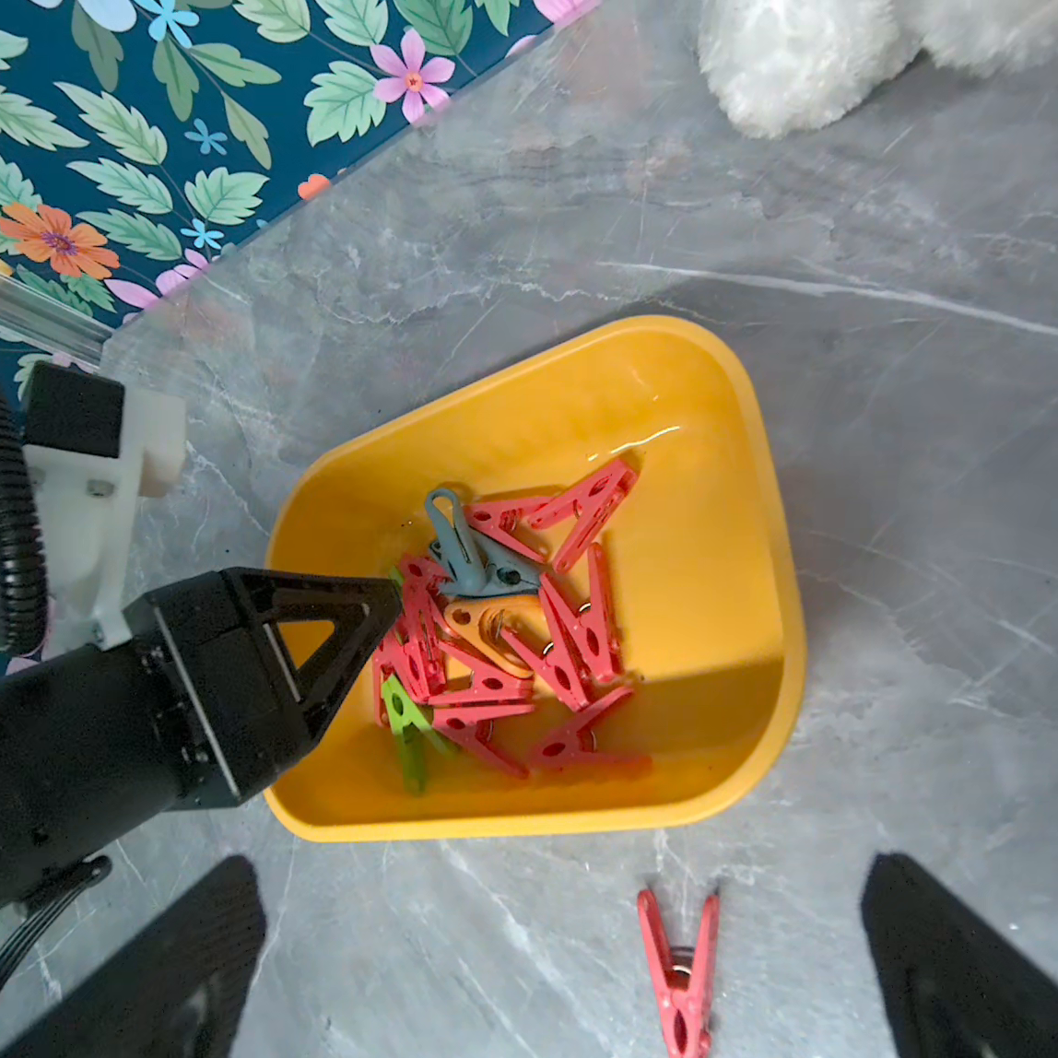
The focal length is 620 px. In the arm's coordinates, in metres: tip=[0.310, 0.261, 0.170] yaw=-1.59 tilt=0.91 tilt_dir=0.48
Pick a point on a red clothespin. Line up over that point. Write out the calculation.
Red clothespin: at (683, 990)
Going straight down, the gripper lands at: (782, 810)
Error right in the picture ≈ -0.038 m
Error up in the picture ≈ -0.057 m
Picture right, in the arm's axes = (cos(yaw), sin(yaw)) = (cos(-1.59), sin(-1.59)) = (-0.019, -1.000)
Picture up, in the arm's axes = (-sin(yaw), cos(yaw)) = (1.000, -0.019)
Move = error right × picture right + error up × picture up = -0.038 × (-0.019, -1.000) + (-0.057) × (1.000, -0.019) = (-0.056, 0.039) m
Goal = tip + move = (0.310, 0.261) + (-0.056, 0.039) = (0.254, 0.300) m
Distance to move = √((-0.056)² + 0.039²) = 0.068 m
Already lined up (within 0.02 m)? 0.068 ≥ 0.02, so no
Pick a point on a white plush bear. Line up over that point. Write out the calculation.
White plush bear: at (793, 56)
Going straight down, the gripper lands at: (782, 810)
Error right in the picture ≈ 0.043 m
Error up in the picture ≈ 0.247 m
Picture right, in the arm's axes = (cos(yaw), sin(yaw)) = (cos(-1.59), sin(-1.59)) = (-0.019, -1.000)
Picture up, in the arm's axes = (-sin(yaw), cos(yaw)) = (1.000, -0.019)
Move = error right × picture right + error up × picture up = 0.043 × (-0.019, -1.000) + 0.247 × (1.000, -0.019) = (0.246, -0.048) m
Goal = tip + move = (0.310, 0.261) + (0.246, -0.048) = (0.556, 0.213) m
Distance to move = √(0.246² + (-0.048)²) = 0.251 m
Already lined up (within 0.02 m)? 0.251 ≥ 0.02, so no
